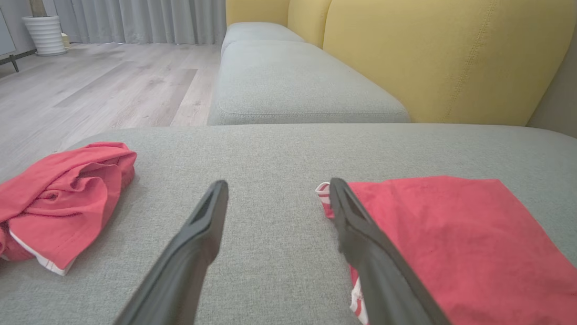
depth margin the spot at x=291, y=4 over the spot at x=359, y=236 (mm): 2351
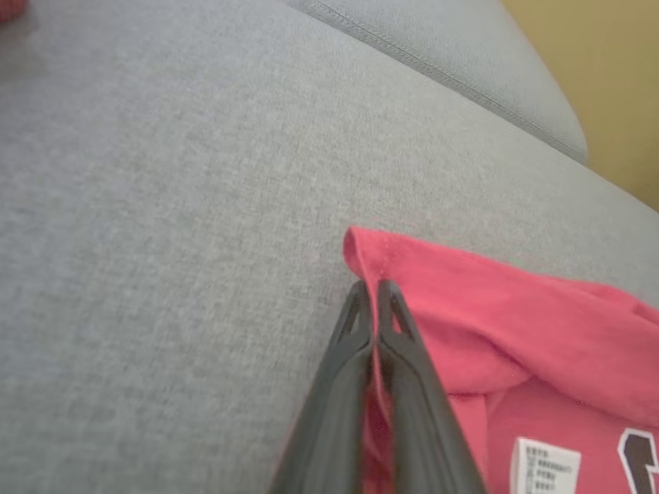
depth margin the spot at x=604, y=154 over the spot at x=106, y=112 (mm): 429
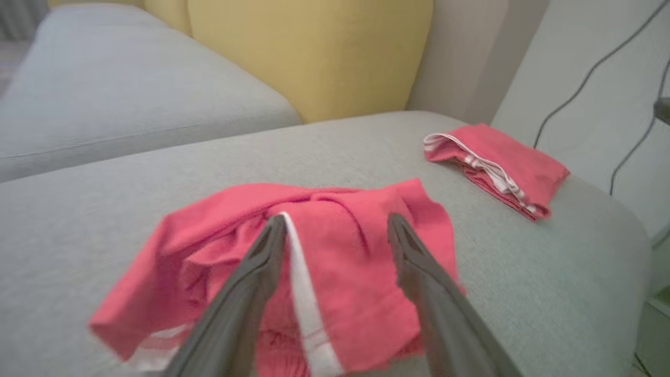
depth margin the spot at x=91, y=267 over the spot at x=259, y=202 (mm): 45
